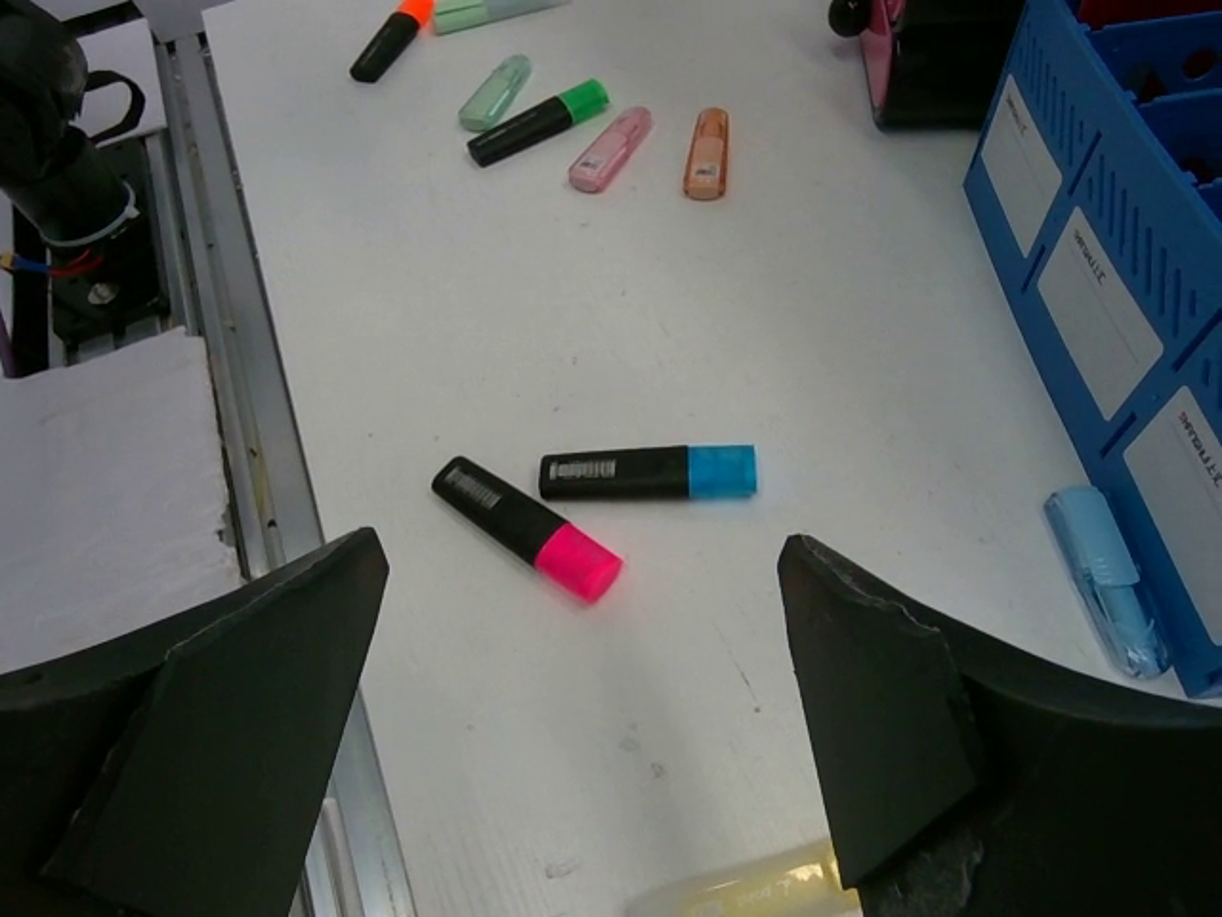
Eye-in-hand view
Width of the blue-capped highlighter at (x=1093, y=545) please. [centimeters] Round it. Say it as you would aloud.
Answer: two centimetres
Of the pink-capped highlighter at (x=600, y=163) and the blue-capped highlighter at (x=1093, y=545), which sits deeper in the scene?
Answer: the pink-capped highlighter
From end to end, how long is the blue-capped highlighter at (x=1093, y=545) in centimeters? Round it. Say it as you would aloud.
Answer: eight centimetres
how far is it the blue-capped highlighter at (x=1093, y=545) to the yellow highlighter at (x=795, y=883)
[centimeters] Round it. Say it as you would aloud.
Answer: nineteen centimetres
